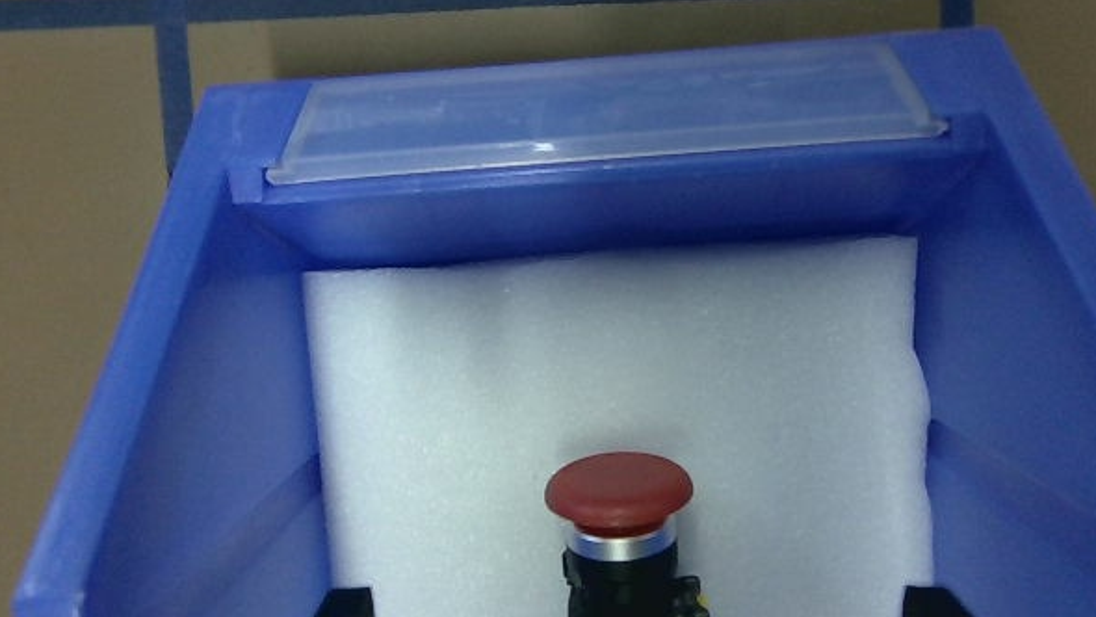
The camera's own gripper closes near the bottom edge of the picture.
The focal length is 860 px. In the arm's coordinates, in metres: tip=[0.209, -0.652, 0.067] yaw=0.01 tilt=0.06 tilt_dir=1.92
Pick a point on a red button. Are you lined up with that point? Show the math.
Red button: at (617, 495)
Going straight down, the gripper lands at: (636, 523)
Error right in the picture ≈ -0.004 m
Error up in the picture ≈ 0.006 m
Picture right, in the arm's axes = (cos(yaw), sin(yaw)) = (cos(0.01), sin(0.01)) = (1.000, 0.010)
Picture up, in the arm's axes = (-sin(yaw), cos(yaw)) = (-0.010, 1.000)
Move = error right × picture right + error up × picture up = -0.004 × (1.000, 0.010) + 0.006 × (-0.010, 1.000) = (-0.004, 0.006) m
Target = tip + move = (0.209, -0.652) + (-0.004, 0.006) = (0.205, -0.646) m
Distance to move = √((-0.004)² + 0.006²) = 0.007 m
Lined up (within 0.02 m)? 0.007 < 0.02, so yes
